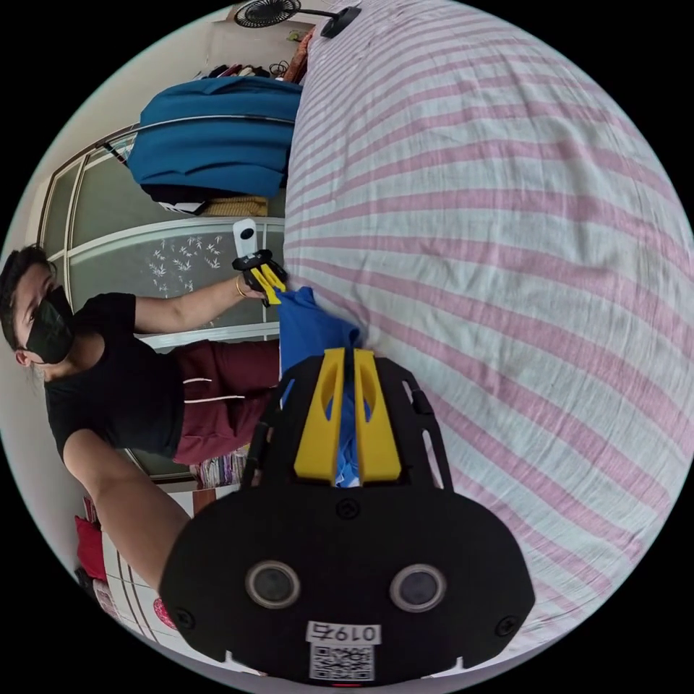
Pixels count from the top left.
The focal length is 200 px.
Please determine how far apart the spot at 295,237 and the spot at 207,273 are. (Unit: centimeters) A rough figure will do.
203
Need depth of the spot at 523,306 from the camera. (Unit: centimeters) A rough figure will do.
11
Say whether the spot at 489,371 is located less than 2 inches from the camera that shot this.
No
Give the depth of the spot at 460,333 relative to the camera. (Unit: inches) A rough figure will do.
7
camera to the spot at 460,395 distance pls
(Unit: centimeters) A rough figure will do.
17
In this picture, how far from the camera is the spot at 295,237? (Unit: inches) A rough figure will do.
22
